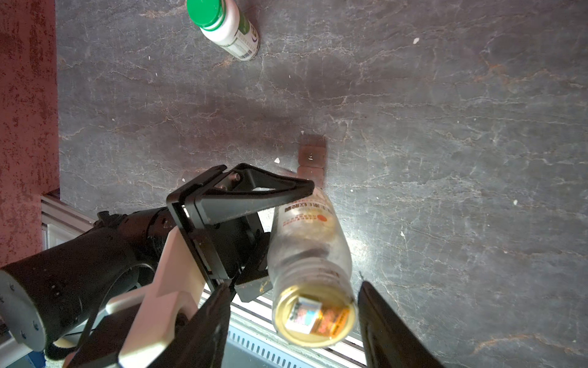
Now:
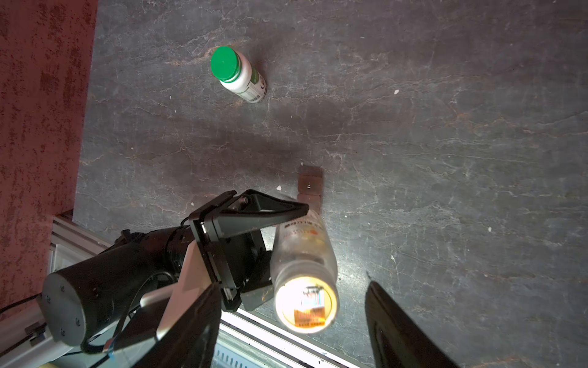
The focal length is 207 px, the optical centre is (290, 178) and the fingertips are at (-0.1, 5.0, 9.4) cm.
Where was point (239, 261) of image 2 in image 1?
[233, 246]
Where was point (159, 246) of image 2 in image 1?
[139, 230]
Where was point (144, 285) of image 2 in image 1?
[121, 277]
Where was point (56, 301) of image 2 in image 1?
[9, 300]
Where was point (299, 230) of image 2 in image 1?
[303, 215]
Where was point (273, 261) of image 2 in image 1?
[271, 249]
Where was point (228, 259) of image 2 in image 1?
[218, 247]
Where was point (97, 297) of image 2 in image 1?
[58, 296]
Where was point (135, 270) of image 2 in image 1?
[109, 260]
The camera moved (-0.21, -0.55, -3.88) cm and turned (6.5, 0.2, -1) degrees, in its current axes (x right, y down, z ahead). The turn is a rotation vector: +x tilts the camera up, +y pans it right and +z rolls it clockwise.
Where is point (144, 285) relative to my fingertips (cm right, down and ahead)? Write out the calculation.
Same point in image 1: (121, 277)
Lens distortion: small
With the camera's turn undone = (121, 277) rotated by (-6.5, -0.2, 1) degrees = (107, 305)
Shift in x = 107 − 144 = -37 px
Pixels from centre = 107 − 290 = -183 px
Depth = (focal length × move right − pixels from centre × move ahead) ÷ shift = (207 × (-0.21) − (-183) × (-3.88)) ÷ (-37) = (-43.47 − 710.04) ÷ (-37) = -753.51 ÷ (-37) = 20.4 cm
Right of the camera ≈ -14.4 cm
Down from the camera ≈ 9.8 cm
From the fingertips = (right, down, depth) − fingertips = (-14.4, 9.8, 20.4) − (-0.1, 5.0, 9.4) = (-14.3, 4.8, 11.0) cm
Would closing now pinch that exact spot? no
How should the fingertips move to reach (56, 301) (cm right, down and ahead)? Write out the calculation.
Same point in image 1: (9, 300)
Lens distortion: small
With the camera's turn undone = (9, 300) rotated by (-6.5, -0.2, 1) degrees = (-18, 329)
Shift in x = -18 − 56 = -74 px
Pixels from centre = -18 − 290 = -308 px
Depth = (focal length × move right − pixels from centre × move ahead) ÷ shift = (207 × (-0.21) − (-308) × (-3.88)) ÷ (-74) = (-43.47 − 1195.04) ÷ (-74) = -1238.51 ÷ (-74) = 16.7 cm
Right of the camera ≈ -19.0 cm
Down from the camera ≈ 9.2 cm
From the fingertips = (right, down, depth) − fingertips = (-19.0, 9.2, 16.7) − (-0.1, 5.0, 9.4) = (-18.9, 4.2, 7.3) cm
Would closing now pinch that exact spot? no
